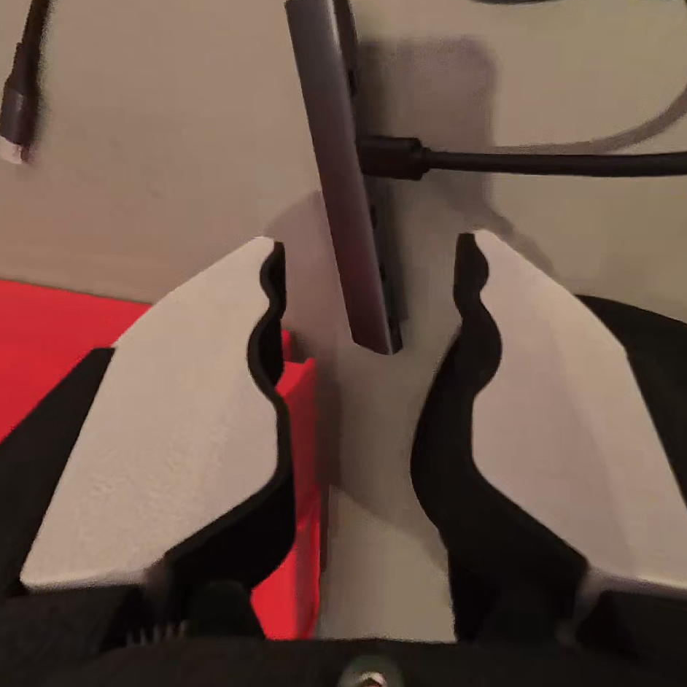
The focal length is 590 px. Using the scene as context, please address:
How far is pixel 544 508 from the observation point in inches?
2.75

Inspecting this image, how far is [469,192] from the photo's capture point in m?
0.191

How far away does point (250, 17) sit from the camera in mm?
182

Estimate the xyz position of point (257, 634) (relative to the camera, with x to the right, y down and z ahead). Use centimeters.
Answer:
(-0.8, 2.7, 6.0)

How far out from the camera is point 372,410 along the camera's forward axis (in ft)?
0.825

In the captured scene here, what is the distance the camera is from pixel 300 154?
0.201 metres

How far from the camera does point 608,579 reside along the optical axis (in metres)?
0.063

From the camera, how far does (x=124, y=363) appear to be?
92 millimetres

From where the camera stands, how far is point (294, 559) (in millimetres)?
231

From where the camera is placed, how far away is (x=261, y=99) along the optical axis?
195mm
